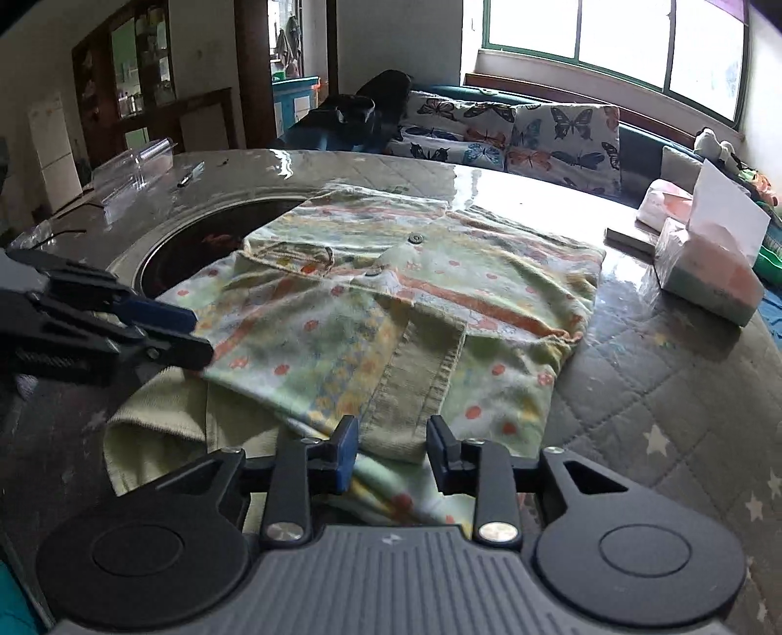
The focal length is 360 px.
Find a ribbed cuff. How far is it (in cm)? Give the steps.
Location: (416, 385)
Edges: (382, 376), (444, 400)
Span in the image = sqrt((444 - 382)^2 + (400 - 376)^2) = 66 px
Physical span: about 3.6 cm
Depth = focal length * physical span / span in the image = 360 * 3.6 / 66 = 19.6 cm
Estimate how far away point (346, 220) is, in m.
0.38
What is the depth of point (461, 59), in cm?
156.6
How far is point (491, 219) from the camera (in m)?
0.38
